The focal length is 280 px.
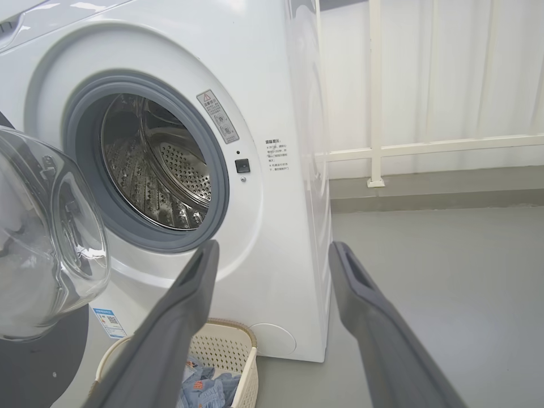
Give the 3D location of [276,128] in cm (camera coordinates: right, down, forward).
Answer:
(0.5, -10.2, 37.5)

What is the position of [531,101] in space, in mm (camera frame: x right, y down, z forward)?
(959, -381, 1014)

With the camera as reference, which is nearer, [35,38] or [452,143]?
[35,38]

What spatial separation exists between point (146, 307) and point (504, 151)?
145.9 cm

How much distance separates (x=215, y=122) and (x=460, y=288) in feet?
2.480

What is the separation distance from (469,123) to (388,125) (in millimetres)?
303

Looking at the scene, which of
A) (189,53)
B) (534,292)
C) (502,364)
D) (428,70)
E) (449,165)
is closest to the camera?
(189,53)

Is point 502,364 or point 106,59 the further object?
point 502,364

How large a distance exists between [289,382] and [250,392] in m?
0.126

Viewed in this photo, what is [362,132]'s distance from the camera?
118.2cm

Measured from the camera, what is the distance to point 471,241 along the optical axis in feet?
3.012

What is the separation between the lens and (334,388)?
543mm

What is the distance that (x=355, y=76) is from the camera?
3.581 feet

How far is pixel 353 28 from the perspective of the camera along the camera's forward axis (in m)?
1.020

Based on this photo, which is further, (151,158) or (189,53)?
(151,158)

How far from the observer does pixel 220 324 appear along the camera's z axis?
57.2 cm

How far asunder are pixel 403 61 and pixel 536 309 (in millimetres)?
904

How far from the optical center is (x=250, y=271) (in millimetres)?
501

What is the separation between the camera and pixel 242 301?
1.767 feet

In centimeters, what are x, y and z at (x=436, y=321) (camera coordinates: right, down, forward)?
(38.6, 27.9, 65.8)

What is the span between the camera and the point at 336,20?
3.352ft

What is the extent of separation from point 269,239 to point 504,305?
629 millimetres

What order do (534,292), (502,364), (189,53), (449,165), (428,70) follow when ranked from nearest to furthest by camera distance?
(189,53) → (502,364) → (534,292) → (428,70) → (449,165)
